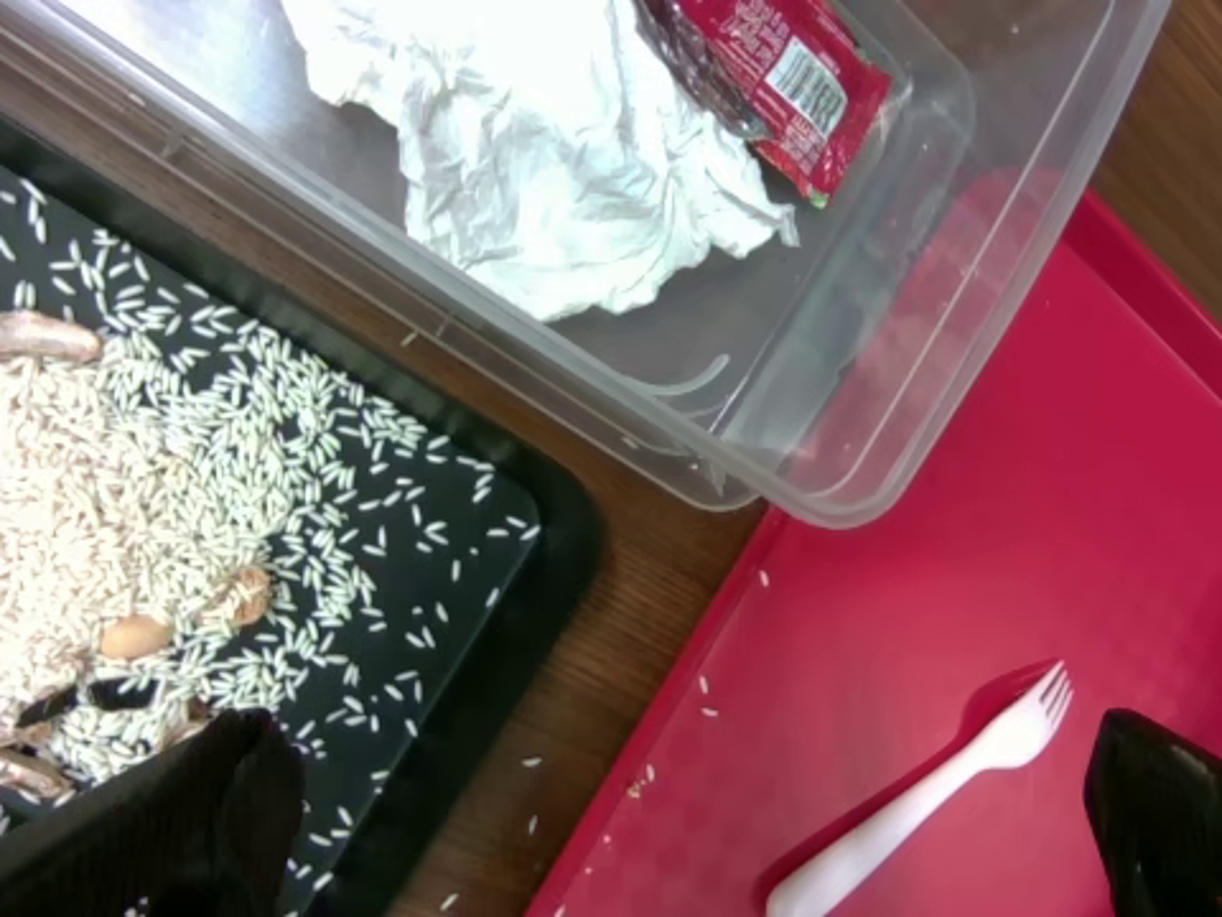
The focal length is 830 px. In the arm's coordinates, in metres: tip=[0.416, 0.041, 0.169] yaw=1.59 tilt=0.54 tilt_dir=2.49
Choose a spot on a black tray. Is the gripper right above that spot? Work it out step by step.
Black tray: at (515, 589)
Going straight down, the gripper lands at: (494, 543)
Offset right in the picture ≈ 0.007 m
Offset up in the picture ≈ -0.015 m
Picture right, in the arm's axes = (cos(yaw), sin(yaw)) = (cos(1.59), sin(1.59)) = (-0.019, 1.000)
Picture up, in the arm's axes = (-sin(yaw), cos(yaw)) = (-1.000, -0.019)
Move = offset right × picture right + offset up × picture up = 0.007 × (-0.019, 1.000) + (-0.015) × (-1.000, -0.019) = (0.015, 0.007) m
Goal = tip + move = (0.416, 0.041) + (0.015, 0.007) = (0.431, 0.048) m
Distance to move = √(0.015² + 0.007²) = 0.017 m
Lined up (within 0.02 m)? 0.017 < 0.02, so yes
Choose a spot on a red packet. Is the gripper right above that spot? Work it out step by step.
Red packet: at (813, 87)
Going straight down, the gripper lands at: (494, 543)
Offset right in the picture ≈ 0.100 m
Offset up in the picture ≈ 0.149 m
Picture right, in the arm's axes = (cos(yaw), sin(yaw)) = (cos(1.59), sin(1.59)) = (-0.019, 1.000)
Picture up, in the arm's axes = (-sin(yaw), cos(yaw)) = (-1.000, -0.019)
Move = offset right × picture right + offset up × picture up = 0.100 × (-0.019, 1.000) + 0.149 × (-1.000, -0.019) = (-0.151, 0.097) m
Goal = tip + move = (0.416, 0.041) + (-0.151, 0.097) = (0.265, 0.138) m
Distance to move = √((-0.151)² + 0.097²) = 0.179 m
Lined up (within 0.02 m)? 0.179 ≥ 0.02, so no
